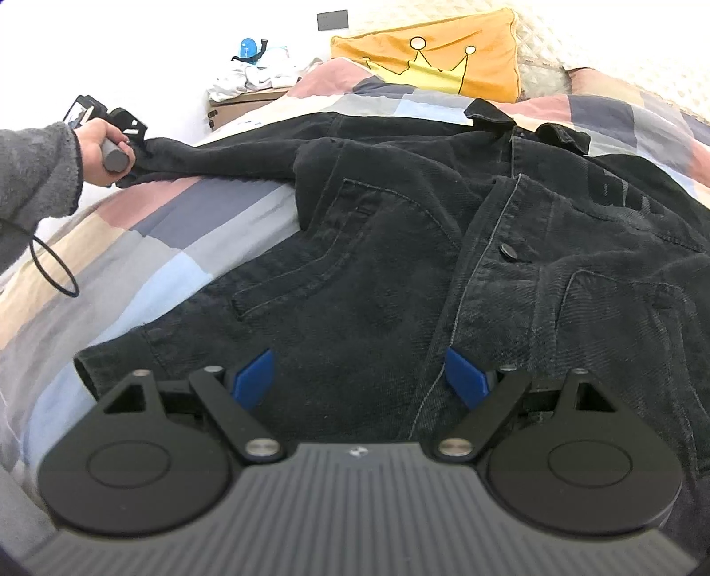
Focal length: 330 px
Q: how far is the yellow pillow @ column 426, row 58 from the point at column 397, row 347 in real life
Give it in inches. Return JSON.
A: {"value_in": 37.7}
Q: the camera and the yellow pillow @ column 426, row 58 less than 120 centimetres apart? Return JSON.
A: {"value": true}
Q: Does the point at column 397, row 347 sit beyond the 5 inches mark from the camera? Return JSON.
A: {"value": true}
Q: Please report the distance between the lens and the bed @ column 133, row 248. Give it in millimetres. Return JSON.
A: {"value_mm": 305}
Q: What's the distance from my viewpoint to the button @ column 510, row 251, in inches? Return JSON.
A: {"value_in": 9.6}
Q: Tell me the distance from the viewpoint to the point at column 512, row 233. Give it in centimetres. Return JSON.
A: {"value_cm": 26.0}
